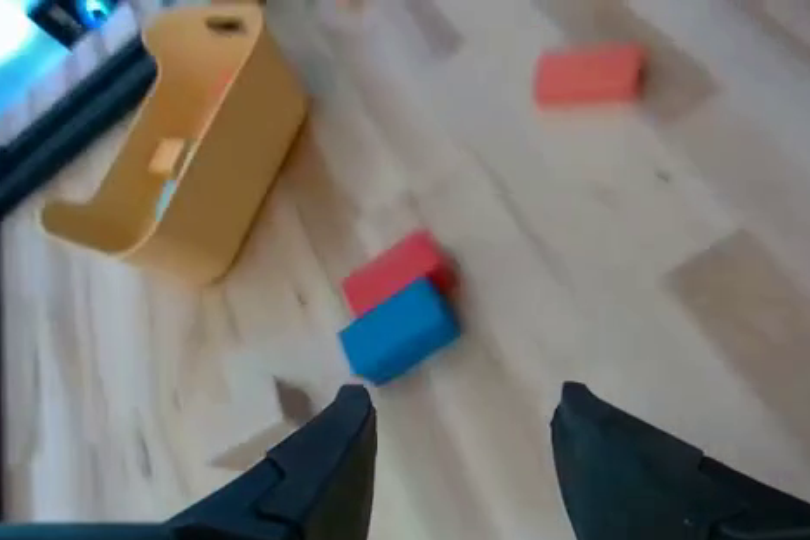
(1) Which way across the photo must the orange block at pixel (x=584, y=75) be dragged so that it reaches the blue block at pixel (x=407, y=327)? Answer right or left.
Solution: Left
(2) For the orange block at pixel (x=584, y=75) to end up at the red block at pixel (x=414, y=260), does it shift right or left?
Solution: Left
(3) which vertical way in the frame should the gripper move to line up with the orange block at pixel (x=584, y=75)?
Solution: Up
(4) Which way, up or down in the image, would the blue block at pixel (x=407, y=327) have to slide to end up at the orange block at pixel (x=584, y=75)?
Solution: Up
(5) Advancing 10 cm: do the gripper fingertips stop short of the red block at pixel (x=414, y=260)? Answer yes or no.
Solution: Yes
